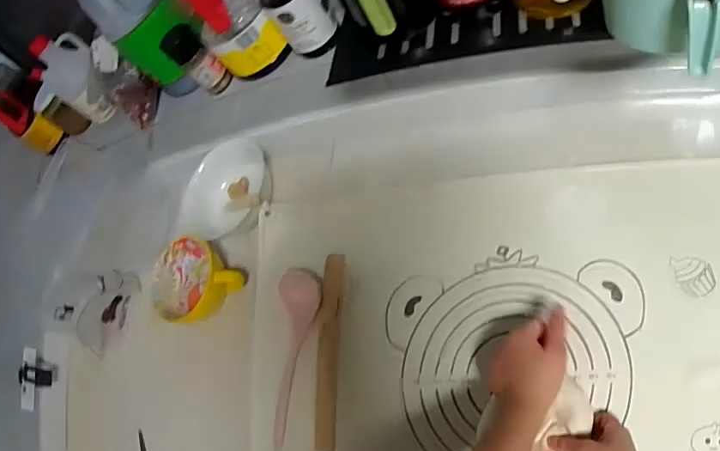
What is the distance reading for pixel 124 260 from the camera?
2.959ft

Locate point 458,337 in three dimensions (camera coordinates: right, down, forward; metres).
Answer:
(0.113, 0.131, 0.599)

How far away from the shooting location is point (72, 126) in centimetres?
87.1

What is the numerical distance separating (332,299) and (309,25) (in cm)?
33.5

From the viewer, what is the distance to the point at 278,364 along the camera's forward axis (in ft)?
2.238

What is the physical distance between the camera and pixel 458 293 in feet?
2.029

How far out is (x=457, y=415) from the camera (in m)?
0.567

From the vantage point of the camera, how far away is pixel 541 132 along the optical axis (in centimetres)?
65.5

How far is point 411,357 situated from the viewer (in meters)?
0.616

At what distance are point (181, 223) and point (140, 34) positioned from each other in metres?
0.311

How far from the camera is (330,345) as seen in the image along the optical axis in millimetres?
645

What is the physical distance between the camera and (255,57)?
2.155 feet

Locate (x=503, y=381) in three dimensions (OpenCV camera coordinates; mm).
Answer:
(134, 149, 477)

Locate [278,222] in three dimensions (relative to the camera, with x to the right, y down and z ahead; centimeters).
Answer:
(-12.1, -0.6, 77.1)
